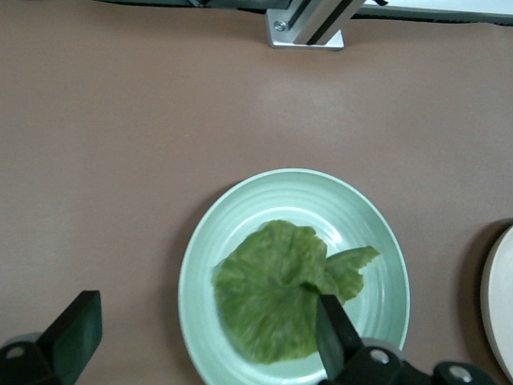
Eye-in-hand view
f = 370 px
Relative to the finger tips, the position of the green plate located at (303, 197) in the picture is higher.
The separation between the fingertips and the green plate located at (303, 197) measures 180 mm.
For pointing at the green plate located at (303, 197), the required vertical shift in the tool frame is up.
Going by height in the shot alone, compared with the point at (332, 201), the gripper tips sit lower.
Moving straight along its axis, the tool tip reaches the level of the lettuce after 130 mm.
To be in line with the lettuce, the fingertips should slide 41 mm right.
